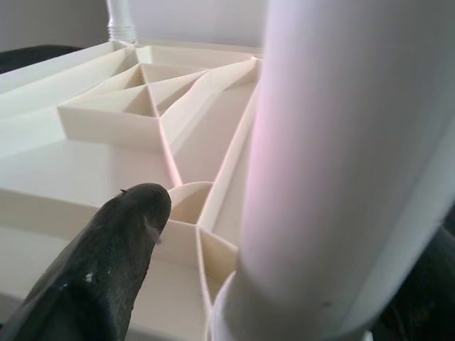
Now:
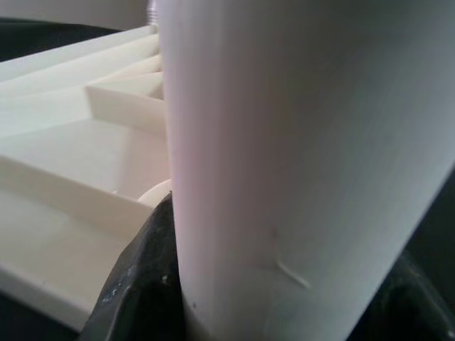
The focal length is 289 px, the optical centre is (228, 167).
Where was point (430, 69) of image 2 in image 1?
out of view
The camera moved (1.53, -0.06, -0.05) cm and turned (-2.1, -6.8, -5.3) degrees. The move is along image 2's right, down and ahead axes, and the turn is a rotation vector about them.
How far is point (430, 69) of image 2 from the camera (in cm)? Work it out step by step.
Match in image 1: out of view, so can't triangulate
Depth by eye ≈ 4.3 cm
